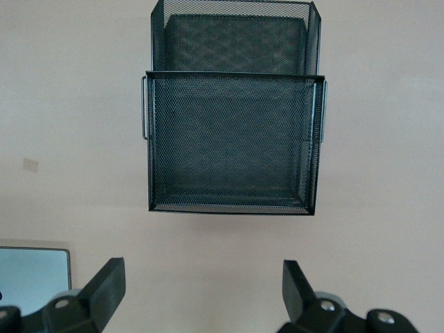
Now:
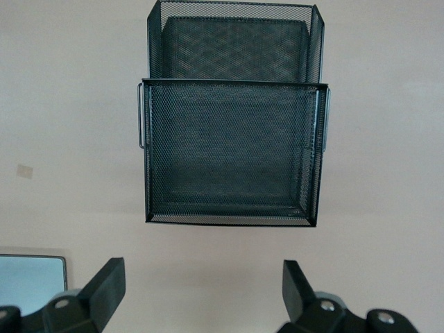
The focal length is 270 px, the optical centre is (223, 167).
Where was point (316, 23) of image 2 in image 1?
[313, 19]
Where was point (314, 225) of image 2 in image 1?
[312, 214]
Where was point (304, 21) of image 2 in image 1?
[302, 18]
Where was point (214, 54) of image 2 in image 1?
[215, 50]
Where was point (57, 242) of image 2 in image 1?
[62, 234]
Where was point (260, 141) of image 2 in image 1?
[260, 135]
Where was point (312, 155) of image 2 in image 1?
[310, 145]
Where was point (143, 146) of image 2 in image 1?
[146, 137]
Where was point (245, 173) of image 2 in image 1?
[246, 167]
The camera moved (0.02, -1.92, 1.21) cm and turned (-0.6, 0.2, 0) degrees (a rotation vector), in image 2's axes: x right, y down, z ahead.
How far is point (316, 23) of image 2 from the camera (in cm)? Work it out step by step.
Same point in image 1: (313, 19)
Lens distortion: small
Corrected for the turn = (313, 19) rotated by (0.6, -0.2, 0) degrees = (312, 15)
Parallax in y = 15 - 23 = -8 px, too small to triangulate
Depth by eye ≈ 39.8 cm
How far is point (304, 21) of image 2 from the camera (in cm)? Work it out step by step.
Same point in image 1: (302, 18)
Lens distortion: small
Corrected for the turn = (302, 18) rotated by (0.6, -0.2, 0) degrees = (301, 14)
Parallax in y = 14 - 21 = -7 px, too small to triangulate
Depth by eye ≈ 48.1 cm
